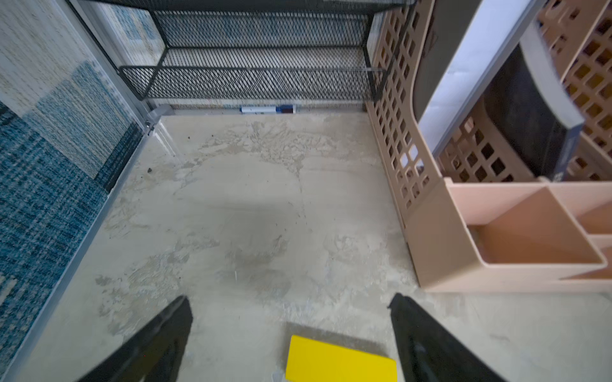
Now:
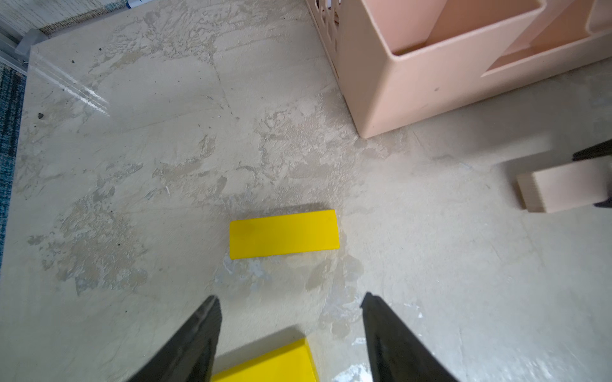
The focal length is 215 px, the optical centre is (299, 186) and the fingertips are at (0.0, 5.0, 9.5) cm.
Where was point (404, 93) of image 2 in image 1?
[478, 279]
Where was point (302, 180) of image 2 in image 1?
[362, 312]
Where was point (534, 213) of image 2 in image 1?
out of view
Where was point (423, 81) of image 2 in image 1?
[497, 278]
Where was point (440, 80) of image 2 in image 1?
[509, 279]
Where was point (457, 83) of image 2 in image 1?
[522, 283]
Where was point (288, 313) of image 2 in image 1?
out of view
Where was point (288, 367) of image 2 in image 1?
out of view
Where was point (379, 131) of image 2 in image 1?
[440, 290]
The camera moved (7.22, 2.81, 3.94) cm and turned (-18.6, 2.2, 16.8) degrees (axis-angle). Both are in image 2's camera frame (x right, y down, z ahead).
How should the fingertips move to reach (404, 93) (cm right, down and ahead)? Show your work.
Match in image 1: (478, 279)
Lens distortion: small
Corrected for the turn = (478, 279) rotated by (18.6, -2.2, -16.8) degrees = (465, 154)
Shift in x = 465 - 404 = 61 px
Pixels from centre = 465 - 299 = 166 px
Depth = (focal length × move right - pixels from centre × move ahead) / shift = (215 × 7.22 - 166 × 3.94) / 61 = (1552.3 - 654.04) / 61 = 898.26 / 61 = 14.7 cm
Right of the camera ≈ 7.2 cm
Down from the camera ≈ -6.0 cm
Offset = (right, down, depth) - fingertips = (7.2, -6.0, 14.7) - (0.0, 5.0, 9.5) = (7.2, -11.0, 5.2) cm
Between the fingers? no
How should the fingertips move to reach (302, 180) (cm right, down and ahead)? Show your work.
Match in image 1: (362, 312)
Lens distortion: small
Corrected for the turn = (362, 312) rotated by (18.6, -2.2, -16.8) degrees = (367, 212)
Shift in x = 367 - 302 = 65 px
Pixels from centre = 367 - 299 = 68 px
Depth = (focal length × move right - pixels from centre × move ahead) / shift = (215 × 7.22 - 68 × 3.94) / 65 = (1552.3 - 267.92) / 65 = 1284.38 / 65 = 19.8 cm
Right of the camera = (x - centre x) × depth / focal length = (302 - 299) × 19.8 / 215 = 0.3 cm
Down from the camera = (y - centre y) × depth / focal length = (180 - 186) × 19.8 / 215 = -0.6 cm
Offset = (right, down, depth) - fingertips = (0.3, -0.6, 19.8) - (0.0, 5.0, 9.5) = (0.3, -5.6, 10.3) cm
Between the fingers? no
